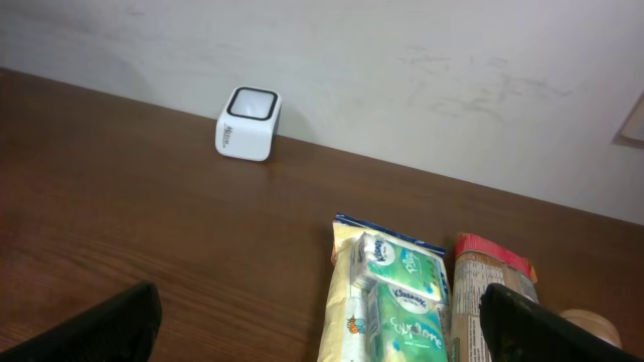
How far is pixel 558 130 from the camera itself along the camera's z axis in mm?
535

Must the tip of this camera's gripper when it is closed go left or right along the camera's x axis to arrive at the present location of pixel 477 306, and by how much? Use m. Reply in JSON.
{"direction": "right", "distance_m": 0.136}

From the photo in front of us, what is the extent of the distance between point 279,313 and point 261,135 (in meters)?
0.30

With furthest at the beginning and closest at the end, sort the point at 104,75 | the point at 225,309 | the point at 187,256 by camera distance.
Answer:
the point at 104,75 > the point at 187,256 > the point at 225,309

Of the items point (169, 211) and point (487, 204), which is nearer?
point (169, 211)

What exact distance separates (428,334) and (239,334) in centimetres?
14.9

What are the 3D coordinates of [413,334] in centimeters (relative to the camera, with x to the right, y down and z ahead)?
(6.7, 11.0, 23.2)

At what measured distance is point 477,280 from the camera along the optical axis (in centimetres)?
30.9

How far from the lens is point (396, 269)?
0.28 m

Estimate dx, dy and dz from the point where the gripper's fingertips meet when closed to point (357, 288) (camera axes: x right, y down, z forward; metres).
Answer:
(0.034, 0.060, 0.192)

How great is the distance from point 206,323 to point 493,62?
21.19 inches

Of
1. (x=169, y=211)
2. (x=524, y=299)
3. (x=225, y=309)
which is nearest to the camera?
(x=524, y=299)

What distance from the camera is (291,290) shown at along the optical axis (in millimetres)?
317

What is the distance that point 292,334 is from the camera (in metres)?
0.28

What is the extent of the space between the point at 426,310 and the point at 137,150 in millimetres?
474

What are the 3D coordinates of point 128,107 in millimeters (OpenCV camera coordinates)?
(-387, -148, 658)

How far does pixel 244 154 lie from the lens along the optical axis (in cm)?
53.5

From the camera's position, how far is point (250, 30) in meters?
0.58

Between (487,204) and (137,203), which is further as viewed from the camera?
(487,204)

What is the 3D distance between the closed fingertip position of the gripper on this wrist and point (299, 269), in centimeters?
25.5

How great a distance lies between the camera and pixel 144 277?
30.3 cm

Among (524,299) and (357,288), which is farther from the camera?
(357,288)

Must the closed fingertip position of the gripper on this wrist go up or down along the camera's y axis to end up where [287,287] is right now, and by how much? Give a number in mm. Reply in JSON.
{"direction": "down", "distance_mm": 71}

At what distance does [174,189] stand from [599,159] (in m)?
0.67

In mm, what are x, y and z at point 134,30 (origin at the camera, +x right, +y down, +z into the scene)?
(-363, -294, 636)

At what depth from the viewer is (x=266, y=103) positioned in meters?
0.56

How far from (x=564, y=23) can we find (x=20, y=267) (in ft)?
2.36
